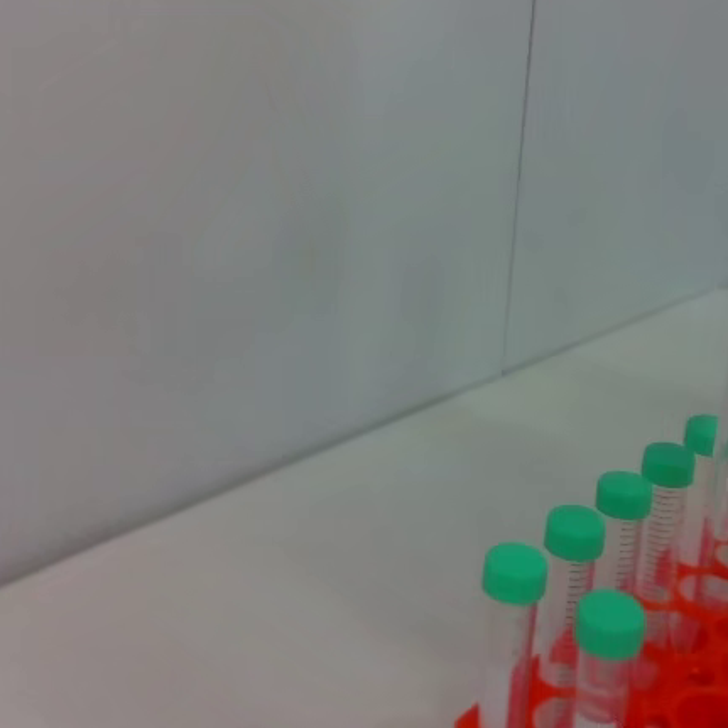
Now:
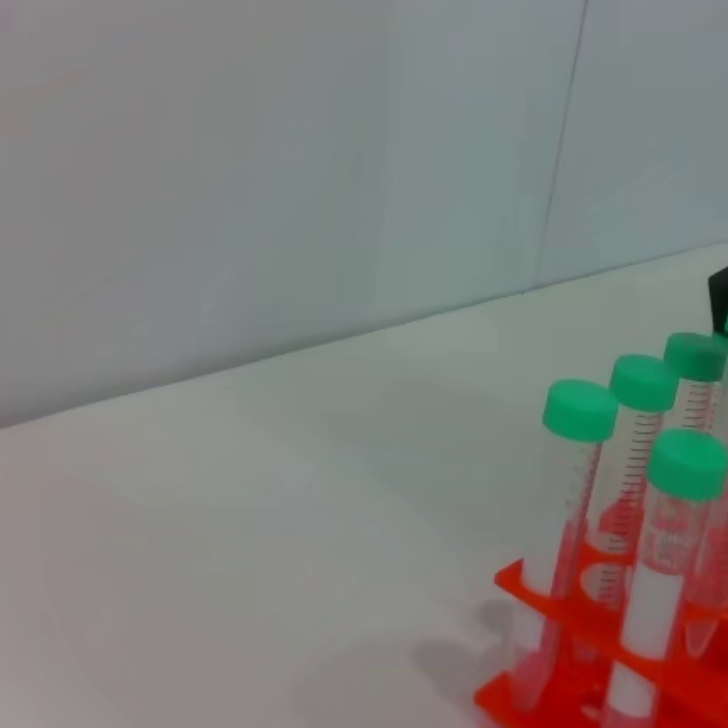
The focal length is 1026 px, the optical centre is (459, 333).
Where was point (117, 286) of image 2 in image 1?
[99, 436]
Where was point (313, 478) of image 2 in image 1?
[293, 607]
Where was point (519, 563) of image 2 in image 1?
[476, 707]
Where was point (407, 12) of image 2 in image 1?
[355, 148]
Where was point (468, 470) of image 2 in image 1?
[440, 582]
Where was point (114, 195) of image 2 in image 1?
[90, 355]
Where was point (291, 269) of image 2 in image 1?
[264, 393]
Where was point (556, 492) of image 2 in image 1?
[499, 648]
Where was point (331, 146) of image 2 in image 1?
[293, 277]
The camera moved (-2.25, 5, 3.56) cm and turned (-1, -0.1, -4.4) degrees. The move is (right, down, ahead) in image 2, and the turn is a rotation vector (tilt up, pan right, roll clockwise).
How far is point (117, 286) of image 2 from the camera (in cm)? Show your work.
Same point in image 1: (99, 436)
Lens distortion: small
Corrected for the turn = (99, 436) rotated by (1, 0.1, 4.4) degrees = (95, 390)
Shift in y = 390 − 286 = 104 px
Pixels from centre = 390 − 333 = 57 px
Depth = (focal length × move down − pixels from centre × move ahead) ÷ shift = (1026 × 5 − 57 × 3.56) ÷ 104 = (5130 − 202.92) ÷ 104 = 4927.08 ÷ 104 = 47.4 cm
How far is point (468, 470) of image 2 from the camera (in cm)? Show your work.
Same point in image 1: (440, 582)
Lens distortion: small
Corrected for the turn = (440, 582) rotated by (1, 0.1, 4.4) degrees = (424, 561)
Shift in y = 561 − 470 = 91 px
Pixels from centre = 561 − 333 = 228 px
Depth = (focal length × move down − pixels from centre × move ahead) ÷ shift = (1026 × 5 − 228 × 3.56) ÷ 91 = (5130 − 811.68) ÷ 91 = 4318.32 ÷ 91 = 47.5 cm
